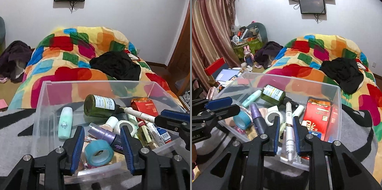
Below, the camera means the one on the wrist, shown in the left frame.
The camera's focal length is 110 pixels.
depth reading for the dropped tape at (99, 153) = 13.9cm
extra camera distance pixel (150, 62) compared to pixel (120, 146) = 194.1cm
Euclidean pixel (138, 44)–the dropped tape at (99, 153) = 205.7cm
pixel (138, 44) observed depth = 177.1cm
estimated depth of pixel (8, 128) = 17.6cm
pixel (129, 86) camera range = 24.0cm
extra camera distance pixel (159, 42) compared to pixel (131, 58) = 99.7cm
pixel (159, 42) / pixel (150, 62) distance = 49.0cm
